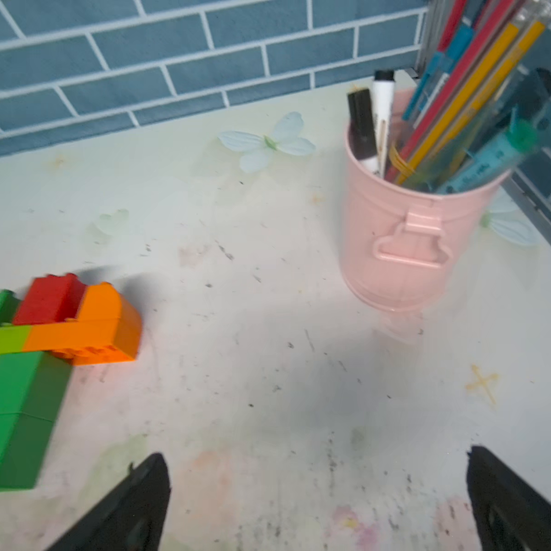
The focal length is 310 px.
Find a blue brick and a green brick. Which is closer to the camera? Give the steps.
Blue brick: pixel (7, 70), depth: about 35.9 cm
Green brick: pixel (25, 387), depth: about 20.9 cm
Depths: 20.9 < 35.9
Closer: green brick
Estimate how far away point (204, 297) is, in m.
0.275
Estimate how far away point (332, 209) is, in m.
0.321
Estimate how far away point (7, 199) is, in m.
0.359
